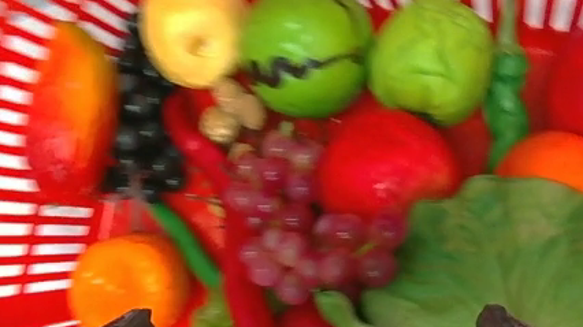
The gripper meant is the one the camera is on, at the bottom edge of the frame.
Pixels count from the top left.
> 100mm forward along the gripper axis — would that still leave it short of the cabbage? Answer yes or no.
no
> 140mm forward along the gripper axis — would that still leave it short of the yellow fruit located at (195, 7)? Answer yes or no.
yes
> 500mm forward along the gripper axis — would that still leave it short of the orange-red fruit located at (73, 93)? Answer yes or no.
no
> Operator check: the cabbage left or right of TCP?
right
